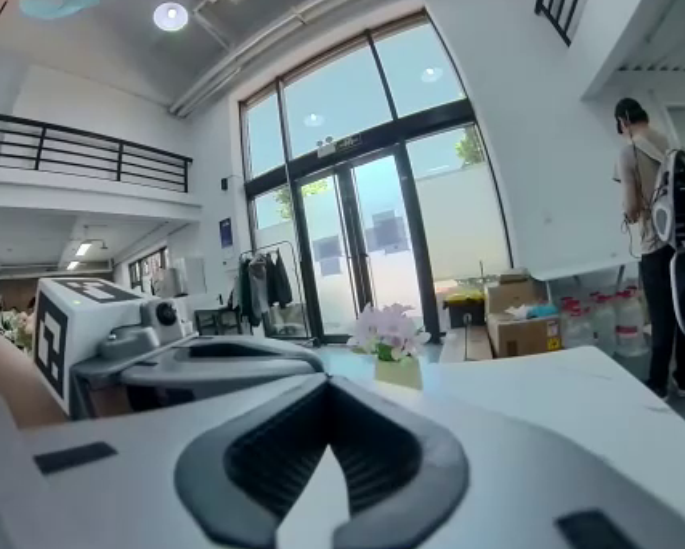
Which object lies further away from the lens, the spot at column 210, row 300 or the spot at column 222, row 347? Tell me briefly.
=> The spot at column 210, row 300, I'd say.
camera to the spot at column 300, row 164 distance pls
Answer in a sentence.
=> It's 3.24 m away.
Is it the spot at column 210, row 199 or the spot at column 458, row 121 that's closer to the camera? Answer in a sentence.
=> The nearer one is the spot at column 458, row 121.
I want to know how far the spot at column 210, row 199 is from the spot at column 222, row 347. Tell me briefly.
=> Around 4.39 m, point to point.
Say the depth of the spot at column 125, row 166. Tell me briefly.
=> Around 2.83 m.
